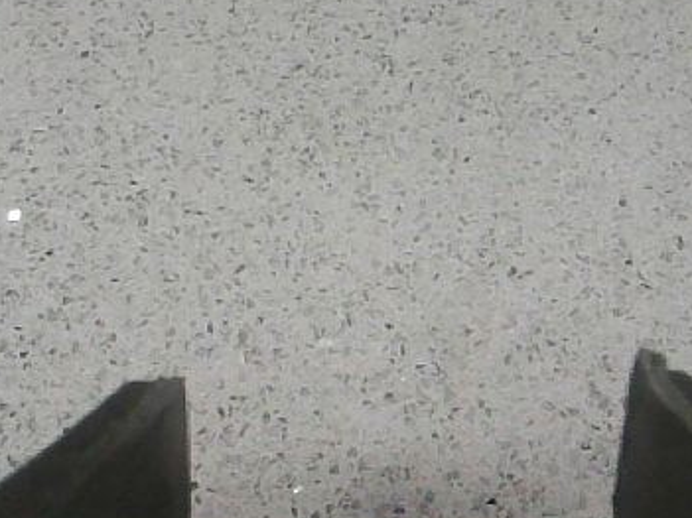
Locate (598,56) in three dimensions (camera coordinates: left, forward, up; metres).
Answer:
(-0.081, 0.305, 0.065)

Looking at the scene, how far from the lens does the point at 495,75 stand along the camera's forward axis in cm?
30.3

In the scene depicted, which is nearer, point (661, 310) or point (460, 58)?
point (661, 310)

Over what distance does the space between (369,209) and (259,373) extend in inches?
2.28

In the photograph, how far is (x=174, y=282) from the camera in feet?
0.903

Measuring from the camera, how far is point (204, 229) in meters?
0.282

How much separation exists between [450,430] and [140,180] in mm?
117

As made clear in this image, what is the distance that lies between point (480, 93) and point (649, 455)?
20.8cm

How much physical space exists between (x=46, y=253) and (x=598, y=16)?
18.8cm

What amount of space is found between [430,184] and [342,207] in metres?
0.027

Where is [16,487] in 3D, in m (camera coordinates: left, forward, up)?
(0.029, 0.090, -0.020)

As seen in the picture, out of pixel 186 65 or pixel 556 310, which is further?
pixel 186 65

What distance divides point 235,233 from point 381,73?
71 millimetres

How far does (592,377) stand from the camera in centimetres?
25.9

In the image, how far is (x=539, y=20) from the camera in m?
0.312

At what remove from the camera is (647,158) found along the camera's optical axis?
0.288 m

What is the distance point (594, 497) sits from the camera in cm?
24.5

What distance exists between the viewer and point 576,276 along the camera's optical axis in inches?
10.70

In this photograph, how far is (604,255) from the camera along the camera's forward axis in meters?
0.274

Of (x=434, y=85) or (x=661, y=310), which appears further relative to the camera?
(x=434, y=85)

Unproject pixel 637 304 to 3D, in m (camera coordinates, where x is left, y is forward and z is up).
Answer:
(-0.082, 0.267, -0.013)
